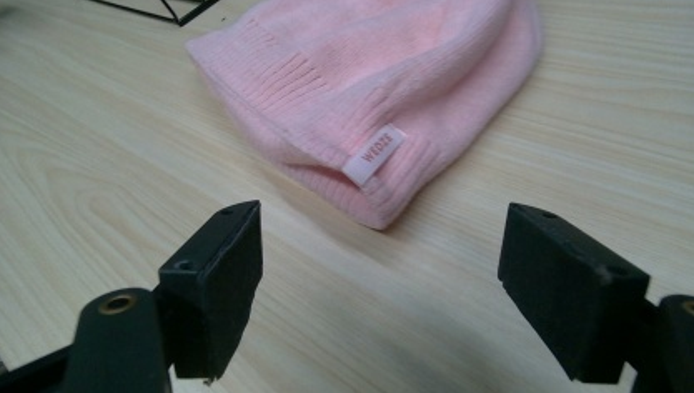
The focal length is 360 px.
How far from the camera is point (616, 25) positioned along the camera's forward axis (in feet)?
0.678

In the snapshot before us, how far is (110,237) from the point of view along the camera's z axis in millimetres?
183

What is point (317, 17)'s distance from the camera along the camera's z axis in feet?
0.714

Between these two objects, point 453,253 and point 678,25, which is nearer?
point 453,253

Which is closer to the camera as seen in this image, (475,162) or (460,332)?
(460,332)

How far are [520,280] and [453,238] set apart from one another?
0.196 ft

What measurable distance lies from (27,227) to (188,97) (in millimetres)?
118

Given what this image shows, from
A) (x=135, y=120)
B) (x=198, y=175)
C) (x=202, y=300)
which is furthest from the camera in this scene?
(x=135, y=120)

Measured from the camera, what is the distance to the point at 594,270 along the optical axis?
65mm

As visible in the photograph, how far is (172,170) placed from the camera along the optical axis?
204 millimetres

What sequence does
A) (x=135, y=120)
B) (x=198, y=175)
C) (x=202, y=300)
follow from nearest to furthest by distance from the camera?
1. (x=202, y=300)
2. (x=198, y=175)
3. (x=135, y=120)

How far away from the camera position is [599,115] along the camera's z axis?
0.172m

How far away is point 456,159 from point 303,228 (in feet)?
0.258

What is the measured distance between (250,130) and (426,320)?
0.119m

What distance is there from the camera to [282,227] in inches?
6.58

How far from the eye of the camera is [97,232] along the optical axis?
0.187m

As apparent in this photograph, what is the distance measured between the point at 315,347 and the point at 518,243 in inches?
3.22

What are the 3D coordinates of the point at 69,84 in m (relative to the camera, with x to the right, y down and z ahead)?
(-0.222, -0.090, 0.286)

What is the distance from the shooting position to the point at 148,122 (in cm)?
23.4

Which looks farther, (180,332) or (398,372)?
(398,372)

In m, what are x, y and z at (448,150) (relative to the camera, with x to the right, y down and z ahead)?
(0.045, -0.020, 0.159)

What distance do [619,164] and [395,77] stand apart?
10.3 cm

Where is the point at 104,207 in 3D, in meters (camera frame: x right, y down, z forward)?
(-0.133, 0.006, 0.196)
